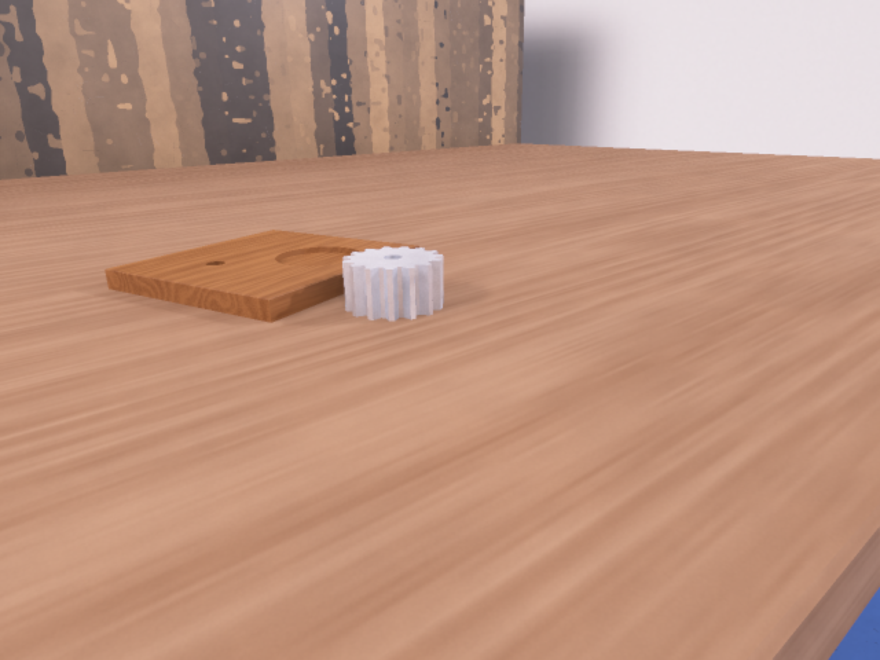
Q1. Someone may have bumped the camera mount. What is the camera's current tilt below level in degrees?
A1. 20

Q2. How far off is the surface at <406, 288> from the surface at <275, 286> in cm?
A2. 5.9

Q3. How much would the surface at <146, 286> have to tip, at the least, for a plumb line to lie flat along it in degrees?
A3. 0

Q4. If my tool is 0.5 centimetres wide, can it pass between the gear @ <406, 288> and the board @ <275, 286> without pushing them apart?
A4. Yes

